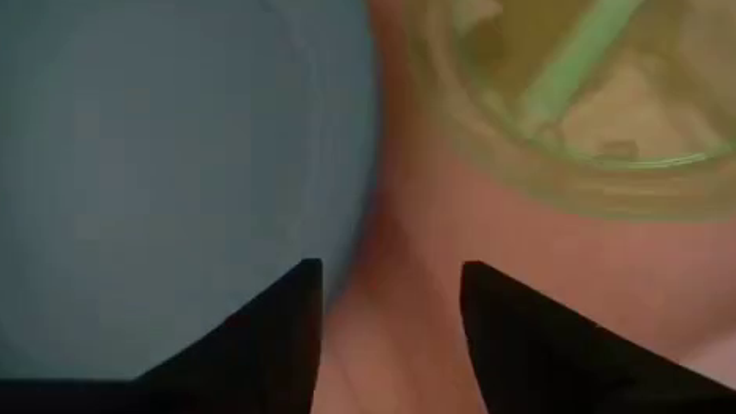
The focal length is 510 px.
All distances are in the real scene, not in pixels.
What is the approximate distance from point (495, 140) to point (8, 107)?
0.219 m

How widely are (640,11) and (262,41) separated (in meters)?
0.131

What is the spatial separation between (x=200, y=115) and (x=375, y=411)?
132 millimetres

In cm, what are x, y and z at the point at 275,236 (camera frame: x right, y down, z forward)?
(-3.5, 1.1, 19.0)

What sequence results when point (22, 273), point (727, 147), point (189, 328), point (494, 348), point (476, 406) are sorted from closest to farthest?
point (494, 348) < point (727, 147) < point (476, 406) < point (189, 328) < point (22, 273)

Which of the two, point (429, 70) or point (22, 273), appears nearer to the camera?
point (429, 70)

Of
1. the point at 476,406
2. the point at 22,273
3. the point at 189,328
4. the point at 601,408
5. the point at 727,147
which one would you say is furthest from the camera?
the point at 22,273

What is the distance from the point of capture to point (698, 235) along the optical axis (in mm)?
156

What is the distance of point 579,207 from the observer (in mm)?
167

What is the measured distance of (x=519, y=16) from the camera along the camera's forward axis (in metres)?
0.173

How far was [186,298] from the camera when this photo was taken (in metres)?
0.201

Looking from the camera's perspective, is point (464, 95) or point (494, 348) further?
point (464, 95)

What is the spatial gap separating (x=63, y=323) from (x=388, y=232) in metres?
0.146

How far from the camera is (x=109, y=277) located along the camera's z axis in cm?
21.2

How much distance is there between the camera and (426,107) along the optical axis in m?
0.183

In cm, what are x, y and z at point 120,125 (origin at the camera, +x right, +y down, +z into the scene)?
(-10.6, -3.5, 21.4)

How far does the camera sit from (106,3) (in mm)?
217

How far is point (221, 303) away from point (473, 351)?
0.124 meters

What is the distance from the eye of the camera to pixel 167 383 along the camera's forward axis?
57 millimetres

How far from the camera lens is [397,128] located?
7.30 inches

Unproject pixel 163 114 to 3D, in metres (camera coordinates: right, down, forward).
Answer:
(-0.085, -0.039, 0.208)

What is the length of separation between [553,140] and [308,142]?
0.280 ft
